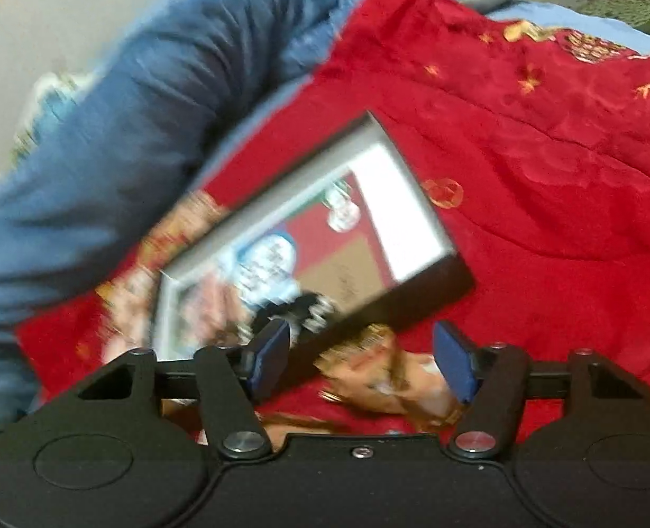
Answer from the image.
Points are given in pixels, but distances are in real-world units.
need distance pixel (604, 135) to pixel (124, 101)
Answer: 67.7 cm
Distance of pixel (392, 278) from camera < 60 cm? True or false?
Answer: true
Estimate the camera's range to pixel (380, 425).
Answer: 22.6 cm
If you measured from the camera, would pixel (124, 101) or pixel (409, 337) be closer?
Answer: pixel (409, 337)
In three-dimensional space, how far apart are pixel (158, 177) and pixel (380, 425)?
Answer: 60.8 cm
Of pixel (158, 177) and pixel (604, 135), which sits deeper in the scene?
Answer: pixel (158, 177)
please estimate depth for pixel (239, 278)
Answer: 40.0 cm
